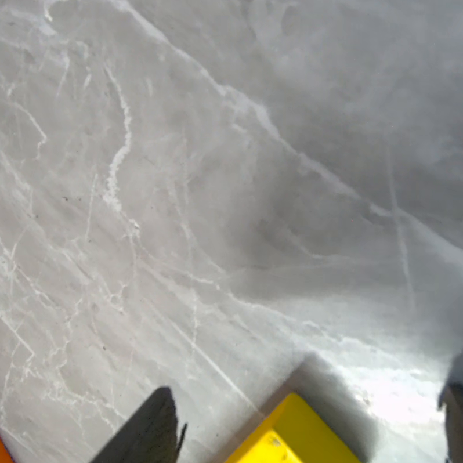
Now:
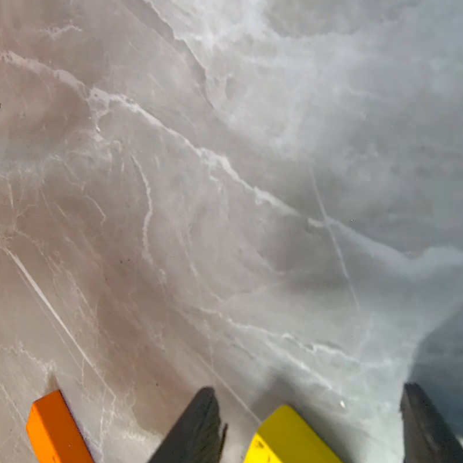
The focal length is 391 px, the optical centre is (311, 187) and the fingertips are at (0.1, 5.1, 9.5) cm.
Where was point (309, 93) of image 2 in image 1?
[409, 59]
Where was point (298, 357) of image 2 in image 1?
[320, 347]
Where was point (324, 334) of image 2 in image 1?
[360, 328]
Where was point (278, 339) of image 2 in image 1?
[296, 325]
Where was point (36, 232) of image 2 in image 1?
out of view
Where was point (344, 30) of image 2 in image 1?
out of view
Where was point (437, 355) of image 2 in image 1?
out of view
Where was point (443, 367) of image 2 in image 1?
out of view
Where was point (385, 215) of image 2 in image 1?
out of view
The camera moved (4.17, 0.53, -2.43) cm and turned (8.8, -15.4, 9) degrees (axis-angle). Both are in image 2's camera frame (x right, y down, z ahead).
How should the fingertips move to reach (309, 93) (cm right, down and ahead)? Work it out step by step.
Same point in image 1: (409, 59)
Lens distortion: small
Without the rotation = (409, 59) rotated by (-8.8, 15.4, -9) degrees = (505, 90)
Shift in x = 505 − 309 = 196 px
Pixels from centre = 505 − 311 = 194 px
Depth = (focal length × move right − pixels from centre × move ahead) ÷ shift = (391 × 4.17 − 194 × (-2.43)) ÷ 196 = (1630.47 − (-471.42)) ÷ 196 = 2101.89 ÷ 196 = 10.7 cm
Right of the camera ≈ 0.0 cm
Down from the camera ≈ -2.4 cm
From the fingertips = (right, down, depth) − fingertips = (0.0, -2.4, 10.7) − (0.1, 5.1, 9.5) = (-0.1, -7.5, 1.2) cm
Is that point where the fingertips would close? no
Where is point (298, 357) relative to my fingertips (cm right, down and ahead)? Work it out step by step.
Same point in image 1: (320, 347)
Lens distortion: small
Without the rotation = (320, 347) rotated by (-8.8, 15.4, -9) degrees = (468, 421)
Shift in x = 468 − 298 = 170 px
Pixels from centre = 468 − 311 = 157 px
Depth = (focal length × move right − pixels from centre × move ahead) ÷ shift = (391 × 4.17 − 157 × (-2.43)) ÷ 170 = (1630.47 − (-381.51)) ÷ 170 = 2011.98 ÷ 170 = 11.8 cm
Right of the camera ≈ -0.4 cm
Down from the camera ≈ 4.8 cm
From the fingertips = (right, down, depth) − fingertips = (-0.4, 4.8, 11.8) − (0.1, 5.1, 9.5) = (-0.5, -0.3, 2.3) cm
Is that point where the fingertips would close? no
